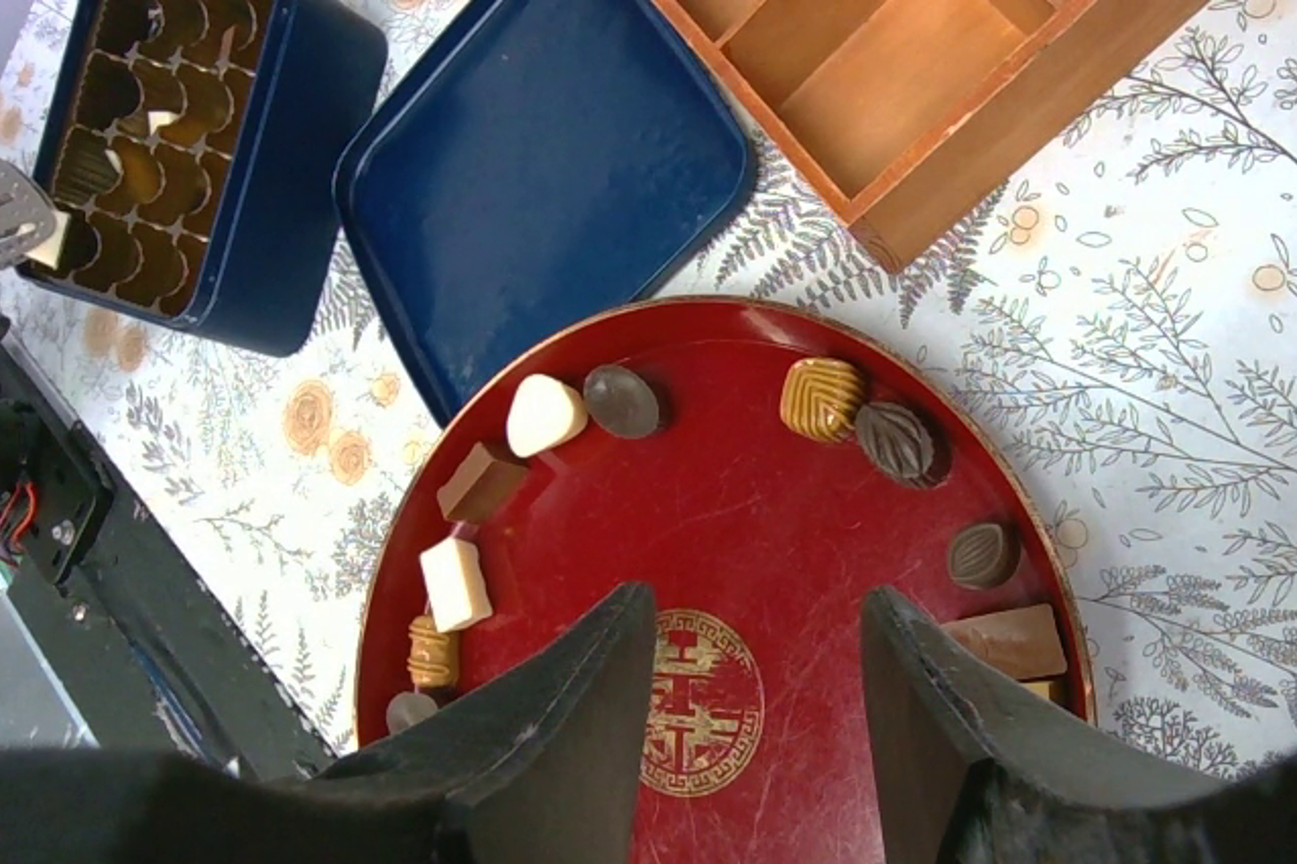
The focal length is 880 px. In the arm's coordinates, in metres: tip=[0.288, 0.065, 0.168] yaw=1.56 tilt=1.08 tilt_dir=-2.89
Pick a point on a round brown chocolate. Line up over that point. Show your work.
Round brown chocolate: at (893, 436)
Spot straight below the gripper: (969, 615)
Gap right in the picture: about -0.019 m
Gap up in the picture: about 0.060 m
Picture right, in the arm's axes = (cos(yaw), sin(yaw)) = (cos(1.56), sin(1.56)) = (0.011, 1.000)
Picture up, in the arm's axes = (-sin(yaw), cos(yaw)) = (-1.000, 0.011)
Move = gap right * picture right + gap up * picture up = -0.019 * (0.011, 1.000) + 0.060 * (-1.000, 0.011) = (-0.060, -0.018) m
Goal = tip + move = (0.288, 0.065) + (-0.060, -0.018) = (0.228, 0.047) m
Length of the move = sqrt((-0.060)^2 + (-0.018)^2) = 0.063 m
Lined up before the move (within 0.02 m)? 0.063 >= 0.02, so no
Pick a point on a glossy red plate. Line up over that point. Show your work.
Glossy red plate: at (749, 517)
Spot straight below the gripper: (969, 615)
Gap right in the picture: about -0.079 m
Gap up in the picture: about 0.037 m
Picture right, in the arm's axes = (cos(yaw), sin(yaw)) = (cos(1.56), sin(1.56)) = (0.011, 1.000)
Picture up, in the arm's axes = (-sin(yaw), cos(yaw)) = (-1.000, 0.011)
Move = gap right * picture right + gap up * picture up = -0.079 * (0.011, 1.000) + 0.037 * (-1.000, 0.011) = (-0.038, -0.079) m
Goal = tip + move = (0.288, 0.065) + (-0.038, -0.079) = (0.250, -0.014) m
Length of the move = sqrt((-0.038)^2 + (-0.079)^2) = 0.088 m
Lined up before the move (within 0.02 m)? 0.088 >= 0.02, so no
